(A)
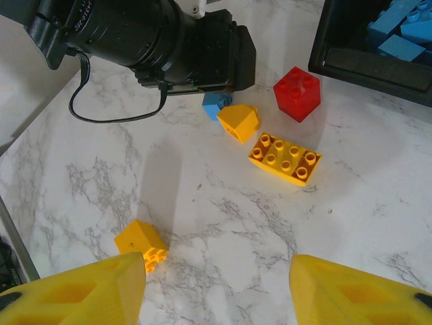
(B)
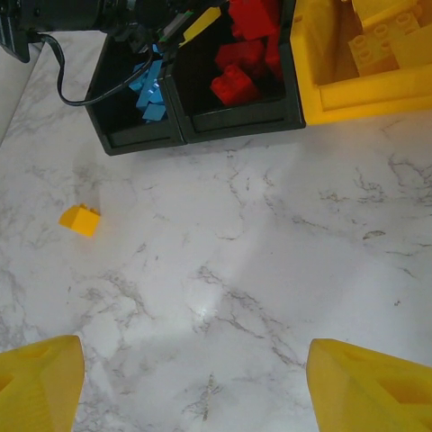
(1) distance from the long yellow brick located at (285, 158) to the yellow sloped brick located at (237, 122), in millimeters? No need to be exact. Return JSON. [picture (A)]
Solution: {"estimate_mm": 61}
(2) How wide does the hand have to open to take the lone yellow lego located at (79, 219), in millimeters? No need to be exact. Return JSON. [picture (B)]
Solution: {"estimate_mm": 40}
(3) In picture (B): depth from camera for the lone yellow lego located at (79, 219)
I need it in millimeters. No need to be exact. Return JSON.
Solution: {"estimate_mm": 417}
